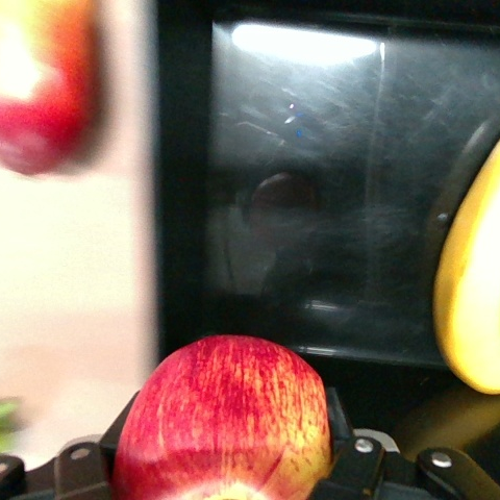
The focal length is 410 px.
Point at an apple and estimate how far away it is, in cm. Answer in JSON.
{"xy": [228, 422], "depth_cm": 11.3}
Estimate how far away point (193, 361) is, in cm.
13.2
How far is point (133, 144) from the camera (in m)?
0.256
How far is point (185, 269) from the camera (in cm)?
22.9
